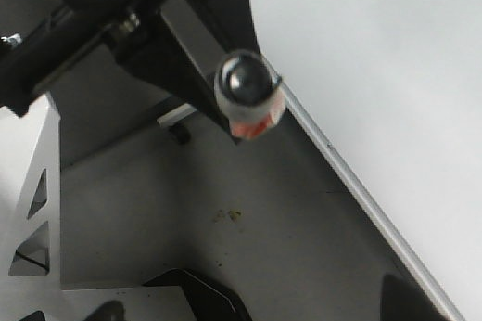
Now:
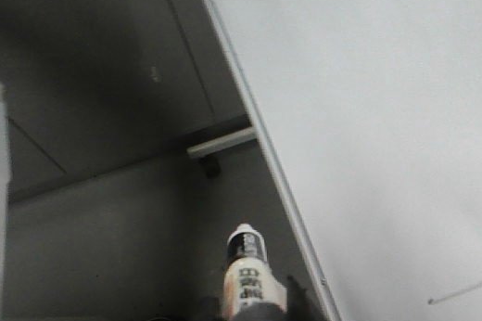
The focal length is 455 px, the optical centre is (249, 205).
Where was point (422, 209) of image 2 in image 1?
[405, 57]
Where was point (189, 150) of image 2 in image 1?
[159, 120]
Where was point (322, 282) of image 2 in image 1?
[332, 152]
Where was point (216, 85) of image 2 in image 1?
hidden
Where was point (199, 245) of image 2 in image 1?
[187, 206]
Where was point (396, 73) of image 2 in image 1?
out of view
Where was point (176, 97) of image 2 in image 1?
hidden
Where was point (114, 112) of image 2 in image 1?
[86, 91]
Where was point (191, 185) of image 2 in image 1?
[166, 154]
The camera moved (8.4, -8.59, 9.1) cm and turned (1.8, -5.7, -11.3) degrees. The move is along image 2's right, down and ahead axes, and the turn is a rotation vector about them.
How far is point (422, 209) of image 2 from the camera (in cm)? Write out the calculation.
Match in image 1: (405, 57)
Lens distortion: small
Without the rotation = (405, 57) rotated by (-1.8, 5.7, 11.3) degrees = (482, 106)
Disparity in y = 106 - 209 = -103 px
Pixels from centre = 106 - 205 = -99 px
Depth = (focal length * move down - pixels from centre * move ahead) / disparity = (455 * (-8.59) - (-99) * 9.1) / (-103) = (-3908.45 - (-900.9)) / (-103) = -3007.55 / (-103) = 29.2 cm
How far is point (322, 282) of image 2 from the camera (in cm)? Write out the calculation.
Match in image 1: (332, 152)
Lens distortion: small
Without the rotation = (332, 152) rotated by (-1.8, 5.7, 11.3) degrees = (387, 187)
Disparity in y = 187 - 282 = -95 px
Pixels from centre = 187 - 205 = -18 px
Depth = (focal length * move down - pixels from centre * move ahead) / disparity = (455 * (-8.59) - (-18) * 9.1) / (-95) = (-3908.45 - (-163.8)) / (-95) = -3744.65 / (-95) = 39.4 cm
